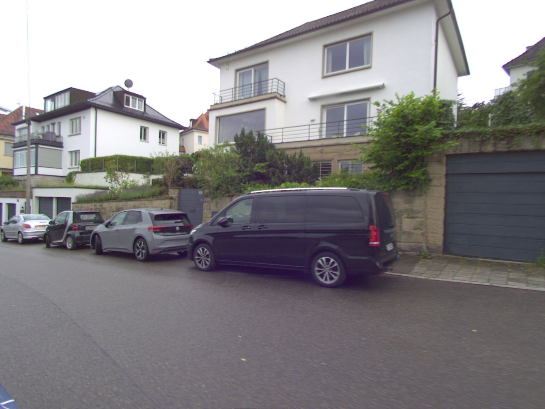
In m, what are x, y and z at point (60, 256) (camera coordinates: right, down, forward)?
(-6.93, 1.65, 10.67)

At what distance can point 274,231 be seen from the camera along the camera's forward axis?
23.4 feet

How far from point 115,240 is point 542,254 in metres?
11.5

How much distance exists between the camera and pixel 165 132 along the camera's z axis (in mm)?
38481

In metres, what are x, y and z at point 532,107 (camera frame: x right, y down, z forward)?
(6.49, -2.37, 8.98)

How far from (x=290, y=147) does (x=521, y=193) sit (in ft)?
30.3

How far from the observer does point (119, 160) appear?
2434 cm

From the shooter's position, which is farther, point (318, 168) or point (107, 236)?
point (318, 168)

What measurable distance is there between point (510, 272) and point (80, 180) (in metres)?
27.9

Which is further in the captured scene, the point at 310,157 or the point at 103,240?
the point at 310,157

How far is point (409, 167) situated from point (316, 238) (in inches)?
185

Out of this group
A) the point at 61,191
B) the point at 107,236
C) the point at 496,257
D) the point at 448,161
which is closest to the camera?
the point at 496,257

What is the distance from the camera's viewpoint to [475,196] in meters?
9.45

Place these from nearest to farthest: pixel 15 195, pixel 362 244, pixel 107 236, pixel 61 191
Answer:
pixel 362 244
pixel 107 236
pixel 61 191
pixel 15 195

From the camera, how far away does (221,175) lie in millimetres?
13640

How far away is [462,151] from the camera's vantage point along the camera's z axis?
31.2ft

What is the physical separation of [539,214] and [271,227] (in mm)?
6655

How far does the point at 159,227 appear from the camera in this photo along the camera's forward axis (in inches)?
381

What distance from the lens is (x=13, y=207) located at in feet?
89.5

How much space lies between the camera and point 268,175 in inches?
554

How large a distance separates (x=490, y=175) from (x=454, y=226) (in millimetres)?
1559

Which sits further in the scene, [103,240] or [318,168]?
[318,168]

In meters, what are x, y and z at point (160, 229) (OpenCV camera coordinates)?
(-3.21, 0.71, 9.58)
